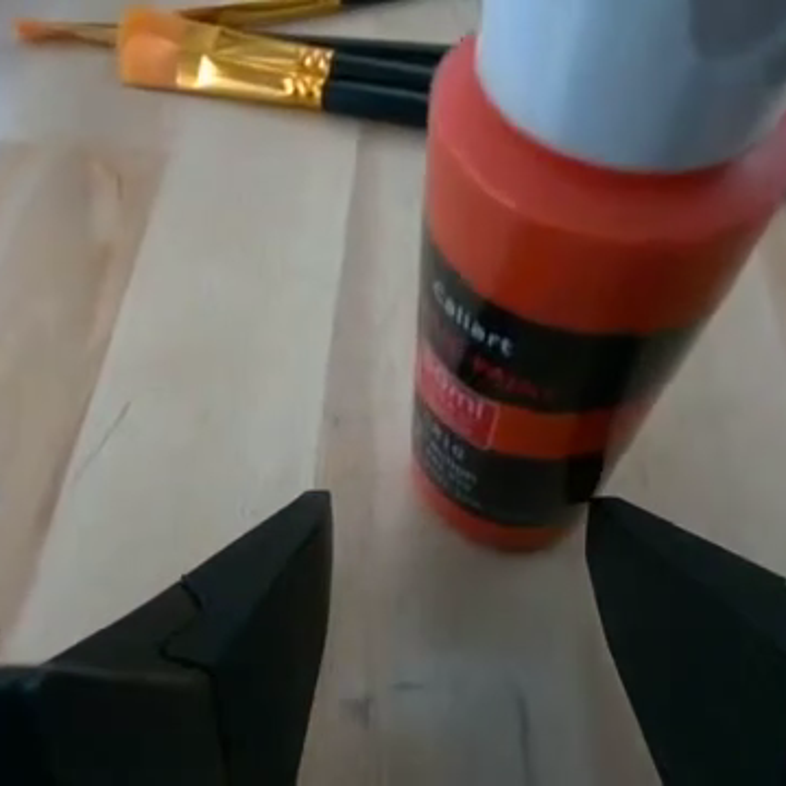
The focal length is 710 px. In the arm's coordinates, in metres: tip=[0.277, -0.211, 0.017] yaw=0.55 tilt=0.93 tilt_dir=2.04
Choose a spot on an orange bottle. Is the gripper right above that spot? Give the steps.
Orange bottle: pixel (568, 284)
Spot straight below the gripper: (461, 523)
Offset right in the picture ≈ -0.001 m
Offset up in the picture ≈ -0.001 m
Picture right, in the arm's axes = (cos(yaw), sin(yaw)) = (cos(0.55), sin(0.55)) = (0.853, 0.523)
Picture up, in the arm's axes = (-sin(yaw), cos(yaw)) = (-0.523, 0.853)
Move = offset right × picture right + offset up × picture up = -0.001 × (0.853, 0.523) + (-0.001) × (-0.523, 0.853) = (0.000, -0.001) m
New position = tip + move = (0.277, -0.211) + (0.000, -0.001) = (0.277, -0.212) m
Length of the move = √(0.000² + (-0.001)²) = 0.001 m
Lined up (within 0.02 m)? 0.001 < 0.02, so yes
